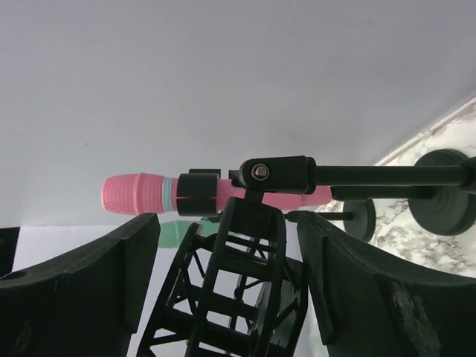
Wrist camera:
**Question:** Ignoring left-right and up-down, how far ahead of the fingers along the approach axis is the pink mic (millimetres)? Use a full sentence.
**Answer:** The axial distance from the jaws to the pink mic is 93 mm.

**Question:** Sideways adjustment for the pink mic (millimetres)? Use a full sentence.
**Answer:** For the fingers to line up with the pink mic, the hand should shift 96 mm to the left.

